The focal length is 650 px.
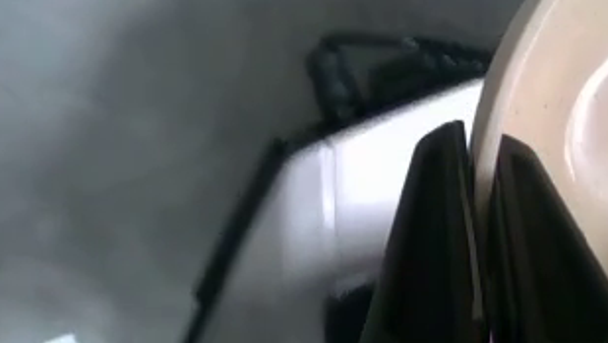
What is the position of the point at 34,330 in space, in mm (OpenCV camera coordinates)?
(-253, 153, 665)

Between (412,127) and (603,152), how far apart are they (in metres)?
0.245

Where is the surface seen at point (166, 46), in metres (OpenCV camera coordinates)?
(-0.114, -0.106, 0.578)

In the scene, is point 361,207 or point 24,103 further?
point 24,103

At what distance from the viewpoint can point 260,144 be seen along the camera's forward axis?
614 millimetres

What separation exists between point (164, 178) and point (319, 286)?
260mm

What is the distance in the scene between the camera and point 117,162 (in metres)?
0.612

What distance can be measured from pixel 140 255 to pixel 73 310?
86 millimetres

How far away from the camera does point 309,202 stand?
391 millimetres

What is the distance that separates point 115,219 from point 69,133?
8.9 cm

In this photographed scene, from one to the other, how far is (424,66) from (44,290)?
43.6cm

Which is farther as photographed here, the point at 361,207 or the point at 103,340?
the point at 103,340

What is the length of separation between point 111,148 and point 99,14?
0.382ft

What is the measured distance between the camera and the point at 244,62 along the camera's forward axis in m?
0.587

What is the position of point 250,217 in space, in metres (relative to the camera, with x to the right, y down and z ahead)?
(-0.030, 0.028, 0.401)

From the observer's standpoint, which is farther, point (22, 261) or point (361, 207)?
point (22, 261)

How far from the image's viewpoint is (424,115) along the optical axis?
390 mm

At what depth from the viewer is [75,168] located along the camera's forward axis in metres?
0.611

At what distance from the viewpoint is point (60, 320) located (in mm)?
664

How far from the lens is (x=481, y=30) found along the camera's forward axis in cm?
59.0

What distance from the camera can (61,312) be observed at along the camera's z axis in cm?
66.1
